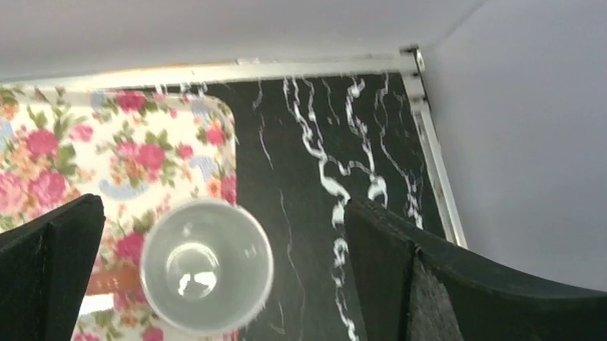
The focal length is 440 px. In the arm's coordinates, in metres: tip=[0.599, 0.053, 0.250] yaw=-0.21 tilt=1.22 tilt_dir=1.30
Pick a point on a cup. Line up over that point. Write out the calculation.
Cup: pixel (206, 261)
Going straight down, the gripper lands at: (189, 264)
Error right in the picture: about 0.014 m
Error up in the picture: about 0.003 m
Picture right, in the arm's axes = (cos(yaw), sin(yaw)) = (cos(-0.21), sin(-0.21)) = (0.978, -0.208)
Picture up, in the arm's axes = (-sin(yaw), cos(yaw)) = (0.208, 0.978)
Move = error right * picture right + error up * picture up = 0.014 * (0.978, -0.208) + 0.003 * (0.208, 0.978) = (0.014, 0.000) m
Goal = tip + move = (0.599, 0.053) + (0.014, 0.000) = (0.613, 0.053) m
Distance to move = sqrt(0.014^2 + 0.000^2) = 0.014 m
Already lined up (within 0.02 m)? 0.014 < 0.02, so yes
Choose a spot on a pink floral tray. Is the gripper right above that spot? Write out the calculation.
Pink floral tray: pixel (135, 148)
Going straight down, the gripper lands at: (189, 264)
Error right in the picture: about -0.050 m
Error up in the picture: about 0.099 m
Picture right, in the arm's axes = (cos(yaw), sin(yaw)) = (cos(-0.21), sin(-0.21)) = (0.978, -0.208)
Picture up, in the arm's axes = (-sin(yaw), cos(yaw)) = (0.208, 0.978)
Move = error right * picture right + error up * picture up = -0.050 * (0.978, -0.208) + 0.099 * (0.208, 0.978) = (-0.028, 0.107) m
Goal = tip + move = (0.599, 0.053) + (-0.028, 0.107) = (0.571, 0.160) m
Distance to move = sqrt((-0.028)^2 + 0.107^2) = 0.111 m
Lined up (within 0.02 m)? 0.111 >= 0.02, so no
